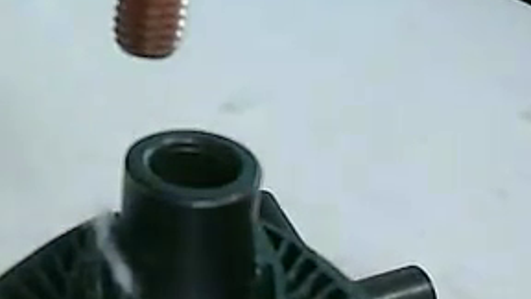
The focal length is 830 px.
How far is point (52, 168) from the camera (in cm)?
29.8
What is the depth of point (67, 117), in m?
0.32
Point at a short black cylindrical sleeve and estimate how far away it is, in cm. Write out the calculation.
Pixel: (187, 233)
Opposite edges: (108, 261), (255, 270)
Size in pixels = sqrt((255 - 108)^2 + (270 - 261)^2) = 147 px
True size ≈ 2.1 cm
Depth = focal length * true size / size in pixels = 830 * 2.1 / 147 = 11.9 cm
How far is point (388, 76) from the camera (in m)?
0.38
